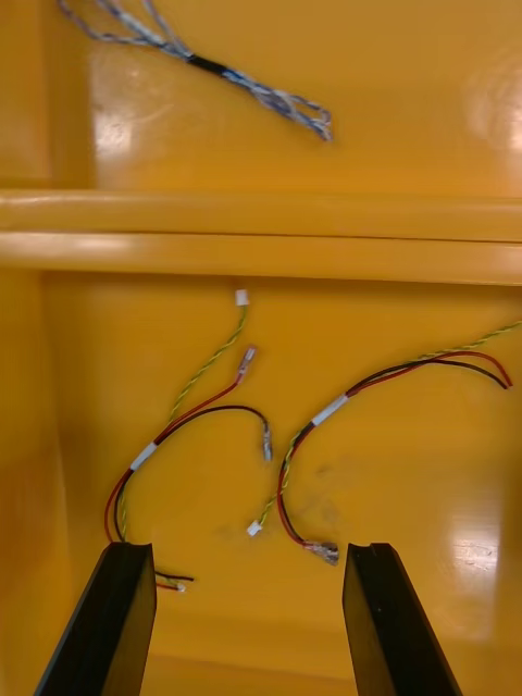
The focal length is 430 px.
<question>Find which of pixel (x=436, y=536) and pixel (x=338, y=120) lies farther from the camera.</question>
<answer>The more distant is pixel (x=436, y=536).</answer>
<question>how far away is pixel (x=300, y=651) from the camera in this shot</question>
<answer>Pixel (x=300, y=651) sits about 11.1 inches away.</answer>
<question>How far do you reckon pixel (x=359, y=378) is from pixel (x=436, y=536)?</question>
<answer>I'd say 4.3 inches.</answer>
<question>is pixel (x=74, y=262) more distant from the lens than pixel (x=359, y=378)
Return a boolean.</question>
<answer>false</answer>
